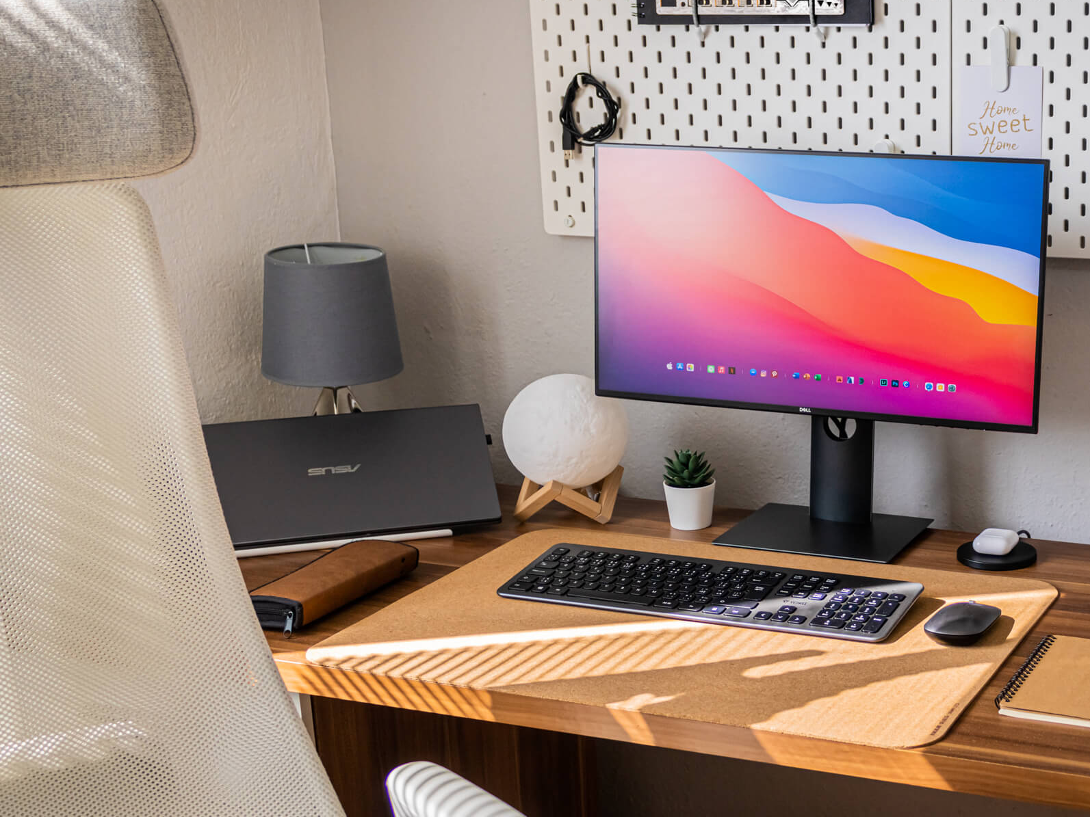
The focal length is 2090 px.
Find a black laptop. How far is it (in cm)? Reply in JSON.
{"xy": [351, 478], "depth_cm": 248.1}
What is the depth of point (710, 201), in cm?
236.8
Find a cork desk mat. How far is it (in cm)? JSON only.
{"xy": [694, 652], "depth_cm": 208.1}
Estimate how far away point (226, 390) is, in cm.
268.2
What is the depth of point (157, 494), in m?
1.681
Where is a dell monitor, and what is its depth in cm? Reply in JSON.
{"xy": [822, 308], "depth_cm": 233.5}
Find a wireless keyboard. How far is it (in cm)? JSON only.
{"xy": [715, 593], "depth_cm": 220.0}
